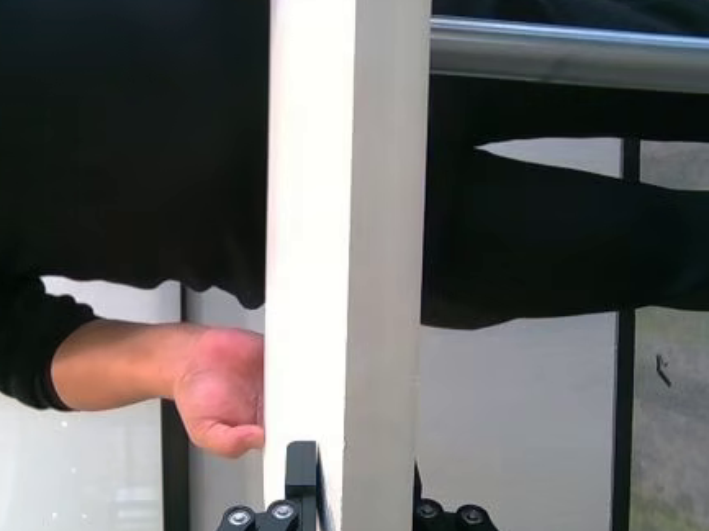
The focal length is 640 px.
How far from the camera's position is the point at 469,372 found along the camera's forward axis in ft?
4.741

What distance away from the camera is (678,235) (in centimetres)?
68.7

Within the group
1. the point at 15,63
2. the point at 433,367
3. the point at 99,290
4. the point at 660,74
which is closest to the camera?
the point at 660,74

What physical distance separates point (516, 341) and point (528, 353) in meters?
0.039

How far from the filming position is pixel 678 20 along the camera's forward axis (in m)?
0.659

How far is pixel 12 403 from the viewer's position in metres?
1.217

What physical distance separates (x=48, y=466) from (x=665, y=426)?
1.293m

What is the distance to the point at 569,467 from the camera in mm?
1505

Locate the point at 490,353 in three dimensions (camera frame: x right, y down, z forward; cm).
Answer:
(30.2, 19.7, 145.5)

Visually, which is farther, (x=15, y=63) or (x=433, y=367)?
(x=433, y=367)

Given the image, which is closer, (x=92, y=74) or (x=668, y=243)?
(x=92, y=74)

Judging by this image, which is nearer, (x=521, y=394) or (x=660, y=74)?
(x=660, y=74)

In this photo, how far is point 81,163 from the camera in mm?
521

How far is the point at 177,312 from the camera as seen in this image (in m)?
1.282

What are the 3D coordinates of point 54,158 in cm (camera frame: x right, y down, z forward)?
(-24.6, -8.8, 51.3)

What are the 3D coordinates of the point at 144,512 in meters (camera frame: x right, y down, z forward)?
(-0.437, 0.514, 1.285)

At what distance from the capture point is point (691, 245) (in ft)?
2.260

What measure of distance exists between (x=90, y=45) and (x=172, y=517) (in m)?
1.069

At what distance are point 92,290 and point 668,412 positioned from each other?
122.1 cm

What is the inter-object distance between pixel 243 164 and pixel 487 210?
0.246m

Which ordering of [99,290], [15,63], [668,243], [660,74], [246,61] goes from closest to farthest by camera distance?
[660,74], [15,63], [246,61], [668,243], [99,290]

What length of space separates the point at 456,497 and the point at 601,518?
37.2cm

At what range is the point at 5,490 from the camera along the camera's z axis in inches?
48.02
